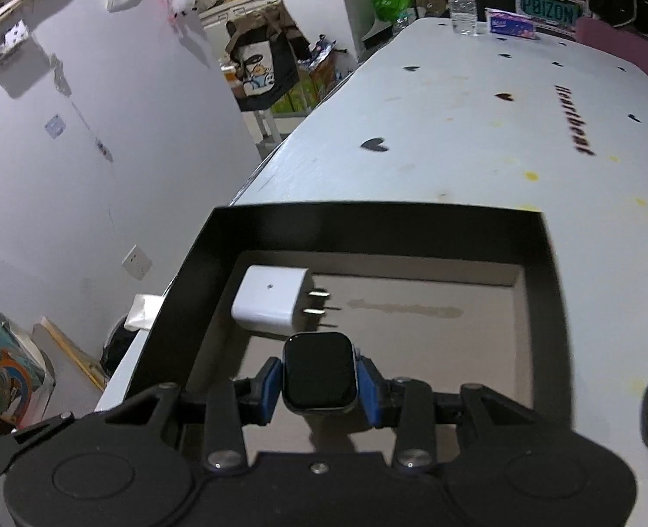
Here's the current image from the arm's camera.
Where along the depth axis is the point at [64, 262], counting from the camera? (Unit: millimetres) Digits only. 716
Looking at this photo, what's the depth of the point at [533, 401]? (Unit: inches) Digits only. 4.7
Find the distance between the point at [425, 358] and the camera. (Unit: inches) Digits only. 6.9
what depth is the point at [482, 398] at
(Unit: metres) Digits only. 0.076
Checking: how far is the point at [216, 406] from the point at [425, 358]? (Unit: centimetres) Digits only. 13.5
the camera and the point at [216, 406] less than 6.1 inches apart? Yes.
